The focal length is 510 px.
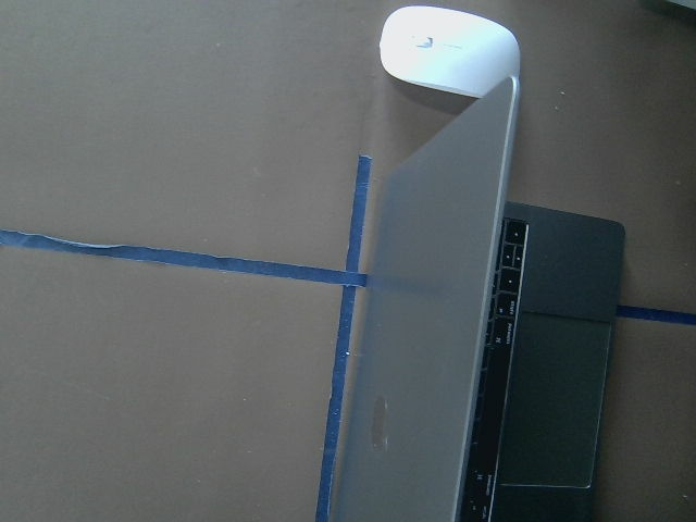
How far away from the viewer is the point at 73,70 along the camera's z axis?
32.9 centimetres

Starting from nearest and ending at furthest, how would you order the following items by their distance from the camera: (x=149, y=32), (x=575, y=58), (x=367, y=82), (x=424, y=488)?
(x=424, y=488), (x=149, y=32), (x=367, y=82), (x=575, y=58)

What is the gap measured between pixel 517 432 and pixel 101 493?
0.984ft

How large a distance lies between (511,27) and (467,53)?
60mm

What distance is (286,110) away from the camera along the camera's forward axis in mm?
362

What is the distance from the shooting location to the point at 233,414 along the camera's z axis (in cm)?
35.2

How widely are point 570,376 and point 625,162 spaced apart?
0.19m

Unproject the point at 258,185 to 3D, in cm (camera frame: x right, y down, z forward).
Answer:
(-6.4, -5.5, 35.6)

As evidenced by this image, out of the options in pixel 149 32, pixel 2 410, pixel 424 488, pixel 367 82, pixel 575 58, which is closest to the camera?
pixel 424 488

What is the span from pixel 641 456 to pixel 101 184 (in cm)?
47.4

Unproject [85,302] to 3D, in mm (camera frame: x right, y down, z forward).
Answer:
(-172, 25, 330)

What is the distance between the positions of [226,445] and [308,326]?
99mm

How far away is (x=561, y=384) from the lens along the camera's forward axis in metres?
0.40

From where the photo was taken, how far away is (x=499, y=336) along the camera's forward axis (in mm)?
381

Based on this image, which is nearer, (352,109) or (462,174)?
(462,174)

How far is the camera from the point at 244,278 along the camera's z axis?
35.4 centimetres

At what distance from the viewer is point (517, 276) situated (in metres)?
0.39

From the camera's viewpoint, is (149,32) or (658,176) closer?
(149,32)

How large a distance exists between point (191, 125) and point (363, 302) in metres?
0.17

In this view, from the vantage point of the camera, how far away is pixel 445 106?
390mm

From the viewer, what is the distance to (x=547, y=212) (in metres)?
0.40

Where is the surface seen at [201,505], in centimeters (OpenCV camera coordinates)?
(-10.1, 16.5, 34.6)

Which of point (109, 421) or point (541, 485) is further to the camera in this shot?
point (541, 485)
